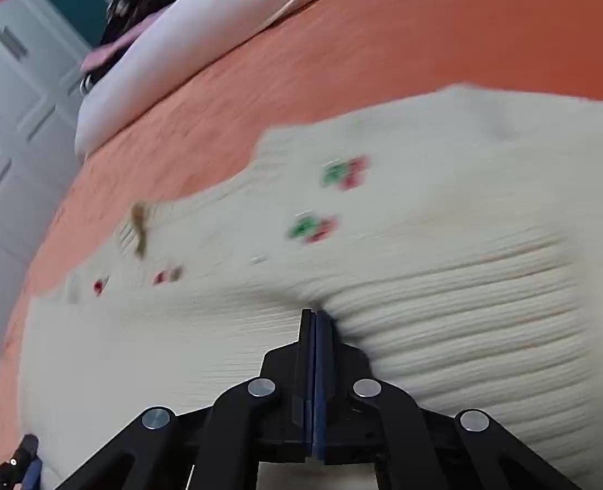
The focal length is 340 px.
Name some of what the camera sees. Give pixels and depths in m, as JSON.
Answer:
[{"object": "small cream knit sweater", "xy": [432, 208], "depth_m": 0.140}]

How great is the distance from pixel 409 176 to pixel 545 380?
113 millimetres

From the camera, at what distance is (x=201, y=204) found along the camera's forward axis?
26.9cm

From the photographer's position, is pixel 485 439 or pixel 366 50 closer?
pixel 485 439

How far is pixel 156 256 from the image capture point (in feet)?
0.879

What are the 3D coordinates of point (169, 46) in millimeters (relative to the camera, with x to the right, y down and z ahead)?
(-268, -390, 553)

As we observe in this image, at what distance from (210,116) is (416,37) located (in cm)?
26.9

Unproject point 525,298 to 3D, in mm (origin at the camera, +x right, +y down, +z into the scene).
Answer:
(77, 19, 98)

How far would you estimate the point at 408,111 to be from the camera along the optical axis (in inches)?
7.47

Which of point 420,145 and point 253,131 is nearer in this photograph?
point 420,145

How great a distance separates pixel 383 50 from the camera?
268 millimetres

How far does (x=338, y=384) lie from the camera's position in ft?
0.295

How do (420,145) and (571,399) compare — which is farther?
(420,145)

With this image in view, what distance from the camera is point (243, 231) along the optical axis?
8.55 inches

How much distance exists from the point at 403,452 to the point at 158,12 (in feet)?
3.486

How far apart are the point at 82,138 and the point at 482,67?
0.913m

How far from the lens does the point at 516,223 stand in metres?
0.112

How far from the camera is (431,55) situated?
0.225 m
